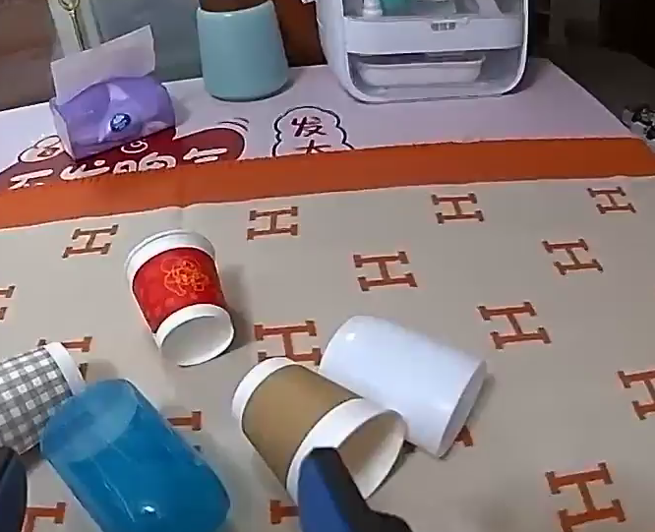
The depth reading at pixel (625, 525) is 31.3 cm.
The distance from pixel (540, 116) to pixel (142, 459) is 61.9 cm.
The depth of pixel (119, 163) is 64.6 cm.
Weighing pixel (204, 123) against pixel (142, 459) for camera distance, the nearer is pixel (142, 459).
